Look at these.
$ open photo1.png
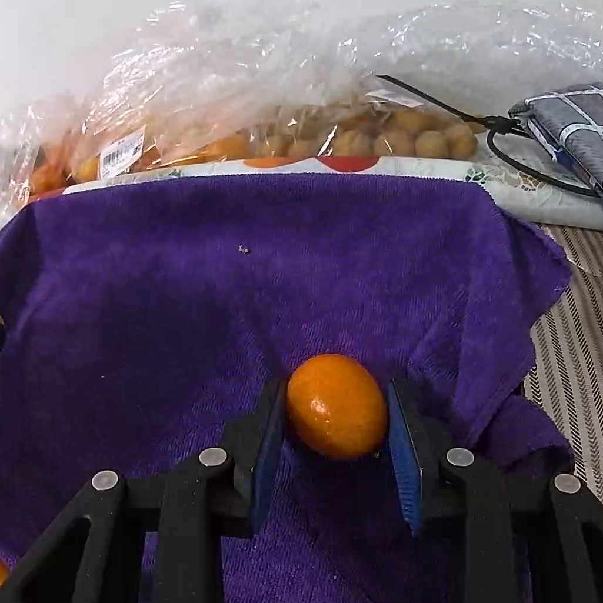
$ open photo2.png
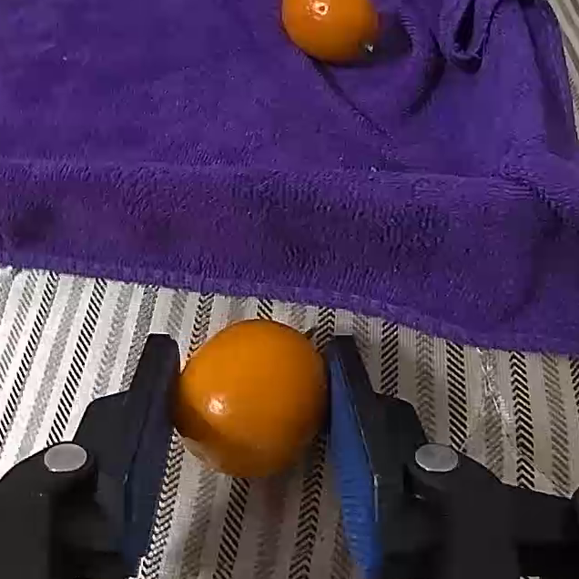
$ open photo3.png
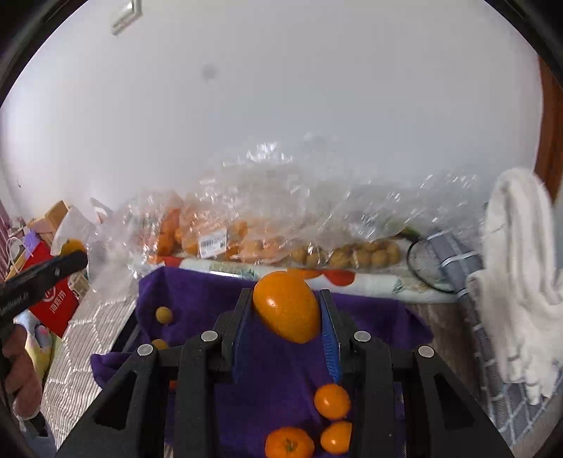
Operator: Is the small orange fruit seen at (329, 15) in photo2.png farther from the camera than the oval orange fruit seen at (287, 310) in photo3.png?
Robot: Yes.
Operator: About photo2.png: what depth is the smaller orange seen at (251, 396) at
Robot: About 9.6 centimeters.
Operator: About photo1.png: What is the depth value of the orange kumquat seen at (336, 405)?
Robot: About 10.2 centimeters.
